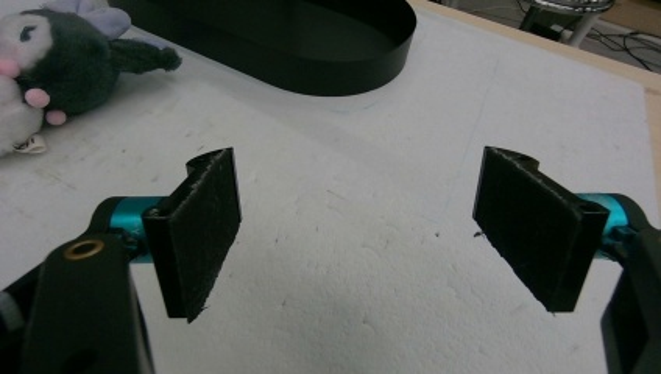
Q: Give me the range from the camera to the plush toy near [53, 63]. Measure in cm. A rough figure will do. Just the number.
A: 18
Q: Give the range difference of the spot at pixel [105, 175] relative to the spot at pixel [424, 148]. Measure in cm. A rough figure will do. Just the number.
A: -4
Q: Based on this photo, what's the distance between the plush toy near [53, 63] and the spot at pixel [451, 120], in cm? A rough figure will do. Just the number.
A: 25
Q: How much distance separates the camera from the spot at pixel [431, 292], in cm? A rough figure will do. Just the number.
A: 16
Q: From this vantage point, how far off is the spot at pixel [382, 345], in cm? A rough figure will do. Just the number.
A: 15
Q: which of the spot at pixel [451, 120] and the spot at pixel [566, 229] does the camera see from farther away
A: spot at pixel [451, 120]
